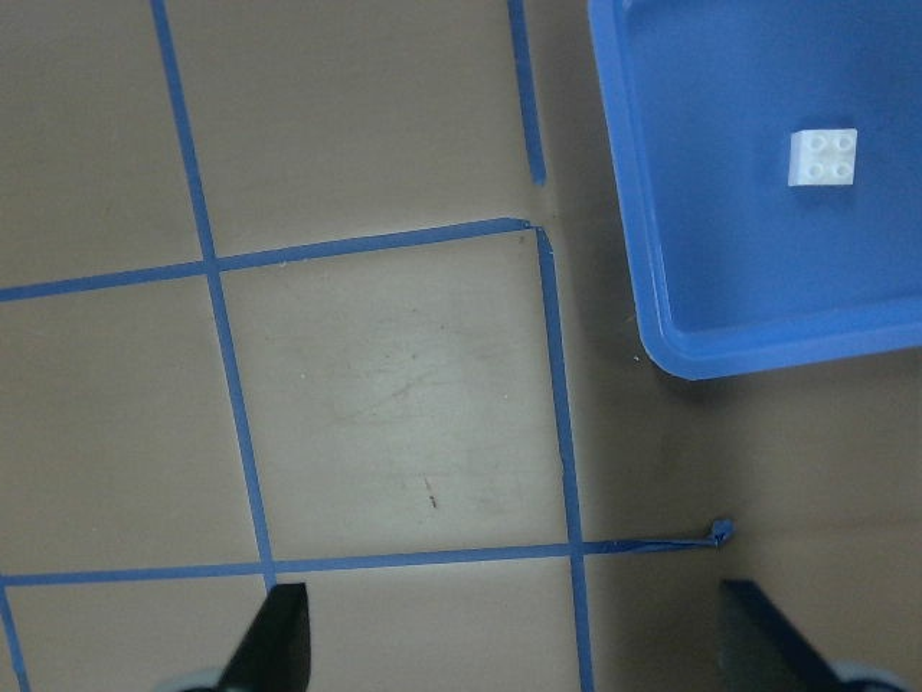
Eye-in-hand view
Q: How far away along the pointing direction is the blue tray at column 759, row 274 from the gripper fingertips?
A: approx. 0.294 m
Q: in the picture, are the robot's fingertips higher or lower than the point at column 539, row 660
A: higher
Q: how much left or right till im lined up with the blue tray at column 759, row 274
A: 0.181 m right
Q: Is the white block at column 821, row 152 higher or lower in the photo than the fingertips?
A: higher
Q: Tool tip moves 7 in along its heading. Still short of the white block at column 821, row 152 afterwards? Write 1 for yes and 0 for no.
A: 1
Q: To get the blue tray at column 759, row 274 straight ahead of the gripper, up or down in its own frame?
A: up
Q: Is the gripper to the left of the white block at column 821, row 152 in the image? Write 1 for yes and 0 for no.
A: 1
